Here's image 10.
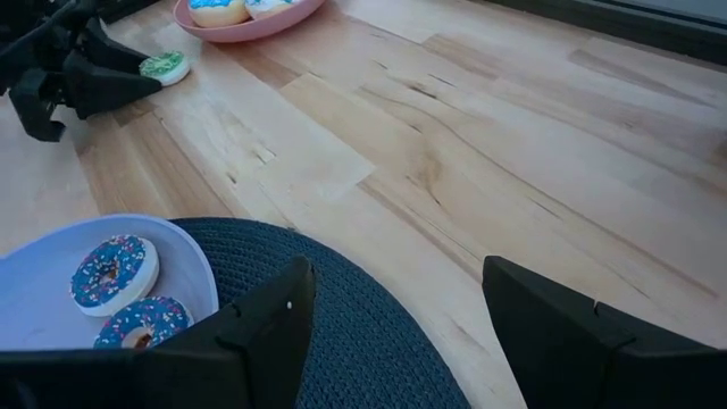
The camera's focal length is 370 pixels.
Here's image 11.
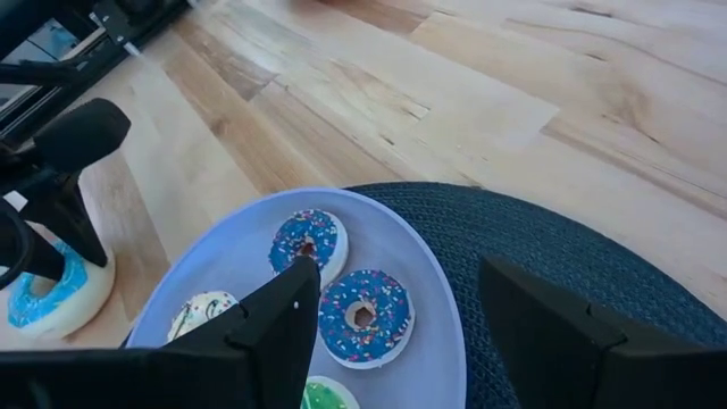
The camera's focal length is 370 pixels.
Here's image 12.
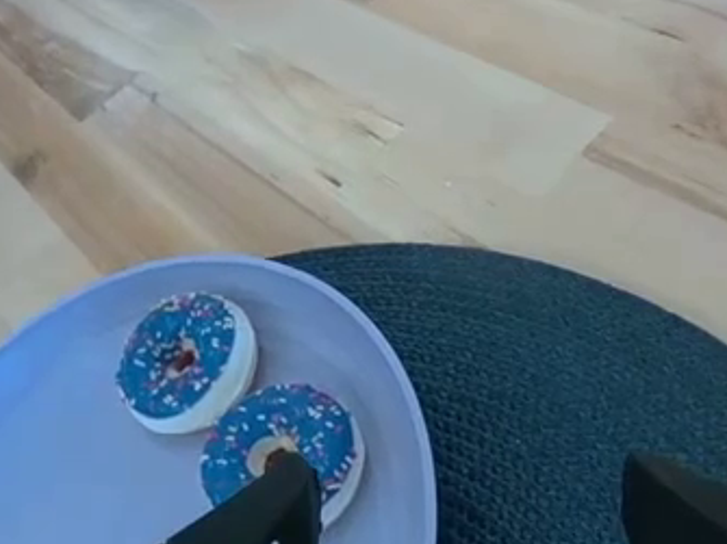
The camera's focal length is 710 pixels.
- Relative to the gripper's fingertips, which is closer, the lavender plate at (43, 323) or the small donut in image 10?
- the small donut
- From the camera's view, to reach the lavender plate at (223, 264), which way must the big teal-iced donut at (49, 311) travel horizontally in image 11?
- right
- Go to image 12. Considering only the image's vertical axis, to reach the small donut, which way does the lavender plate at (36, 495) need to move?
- up
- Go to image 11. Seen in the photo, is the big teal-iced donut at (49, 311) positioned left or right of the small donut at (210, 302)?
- left
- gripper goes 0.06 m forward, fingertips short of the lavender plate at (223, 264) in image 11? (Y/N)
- Y
